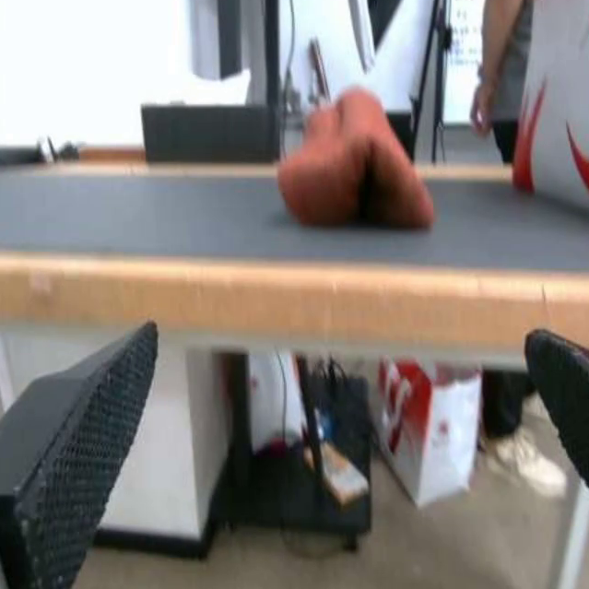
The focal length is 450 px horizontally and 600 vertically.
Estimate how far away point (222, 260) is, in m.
0.248
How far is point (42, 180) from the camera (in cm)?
59.5
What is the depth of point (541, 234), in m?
0.315
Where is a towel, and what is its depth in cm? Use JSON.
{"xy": [356, 162], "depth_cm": 33.2}
